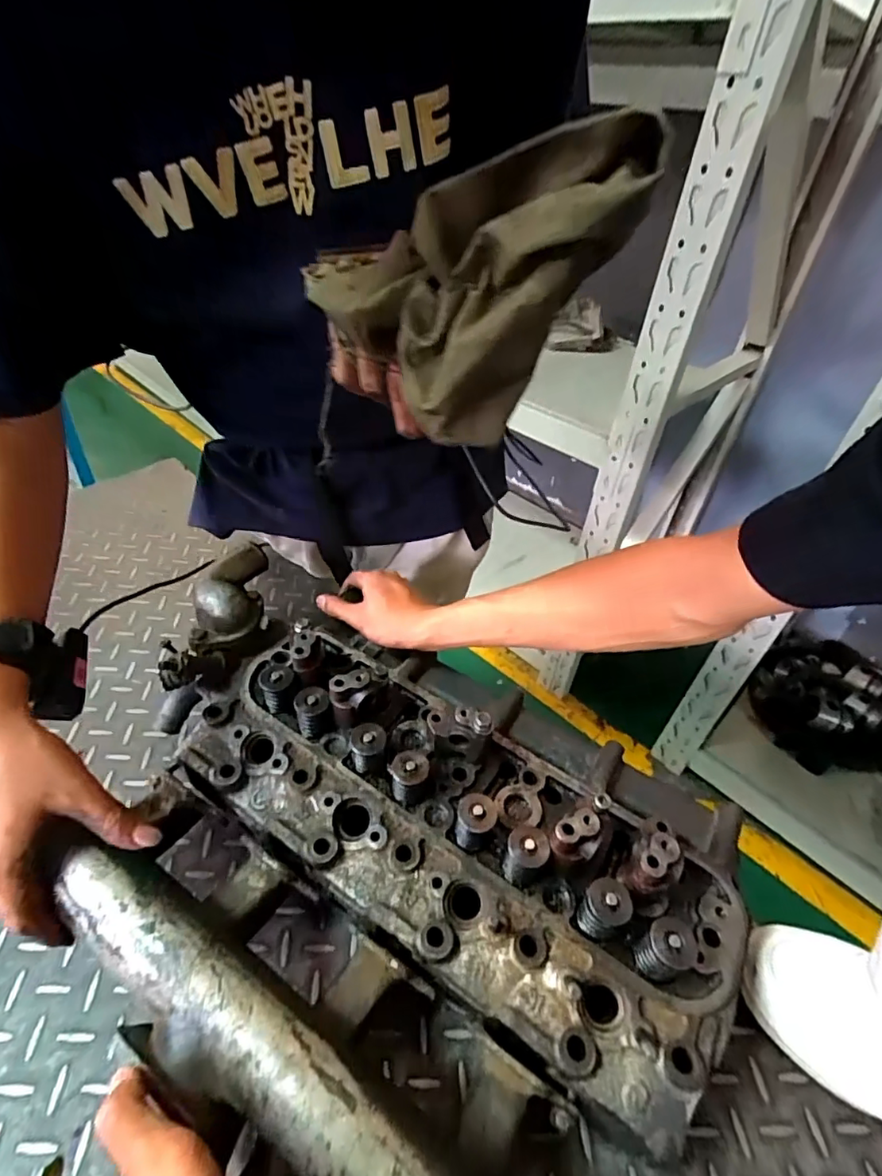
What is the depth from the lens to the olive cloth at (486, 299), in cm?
24.2
